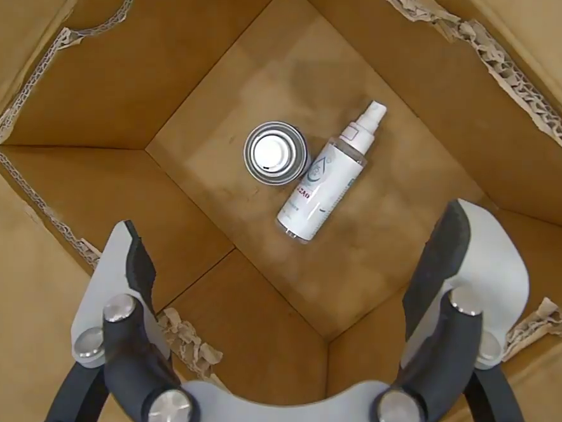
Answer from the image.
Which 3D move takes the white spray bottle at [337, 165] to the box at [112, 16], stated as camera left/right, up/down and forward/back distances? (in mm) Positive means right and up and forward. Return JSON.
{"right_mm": -147, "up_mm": 87, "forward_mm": -83}
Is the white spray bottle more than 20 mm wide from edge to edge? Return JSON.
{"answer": true}
